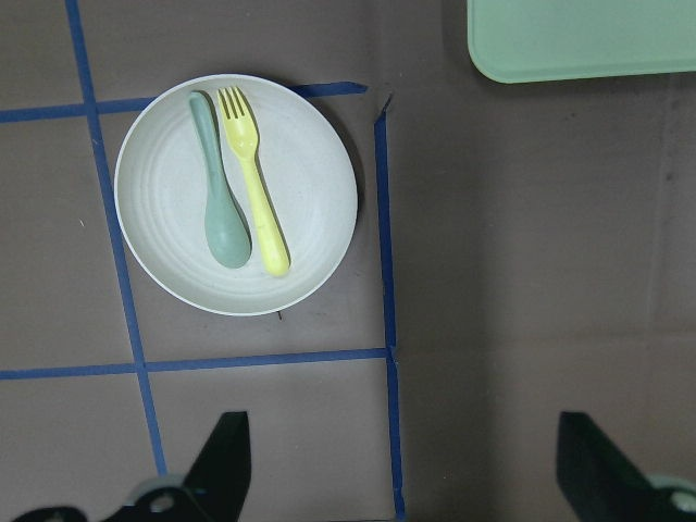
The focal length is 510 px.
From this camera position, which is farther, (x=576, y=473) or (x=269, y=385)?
(x=269, y=385)

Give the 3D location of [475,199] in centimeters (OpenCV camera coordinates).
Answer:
(10.4, -5.3, 44.5)

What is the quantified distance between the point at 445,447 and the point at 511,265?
0.198 meters

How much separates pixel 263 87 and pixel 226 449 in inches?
13.54

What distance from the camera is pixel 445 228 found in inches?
17.84

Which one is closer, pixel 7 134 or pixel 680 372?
pixel 7 134

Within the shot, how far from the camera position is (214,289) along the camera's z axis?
1.521ft

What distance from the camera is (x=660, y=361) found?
0.485 metres

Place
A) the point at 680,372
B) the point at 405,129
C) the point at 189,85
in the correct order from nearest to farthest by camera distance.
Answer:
the point at 189,85 → the point at 405,129 → the point at 680,372

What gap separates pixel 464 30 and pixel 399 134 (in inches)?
3.76

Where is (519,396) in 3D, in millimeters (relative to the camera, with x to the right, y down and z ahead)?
(158, 133, 496)

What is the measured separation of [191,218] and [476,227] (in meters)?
0.253

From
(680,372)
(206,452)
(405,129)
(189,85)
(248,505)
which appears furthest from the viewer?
(248,505)

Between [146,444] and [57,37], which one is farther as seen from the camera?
[146,444]

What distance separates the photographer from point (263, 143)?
430 millimetres

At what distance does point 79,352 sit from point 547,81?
491 mm

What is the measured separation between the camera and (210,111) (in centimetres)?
41.4

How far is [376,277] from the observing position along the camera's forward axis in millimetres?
468

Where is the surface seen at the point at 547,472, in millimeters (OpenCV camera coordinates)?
(195, 218, 520)

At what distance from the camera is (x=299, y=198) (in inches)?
17.49

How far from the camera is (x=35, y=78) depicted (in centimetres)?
42.2

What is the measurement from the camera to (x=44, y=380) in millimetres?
497

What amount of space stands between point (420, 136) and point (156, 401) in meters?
0.359
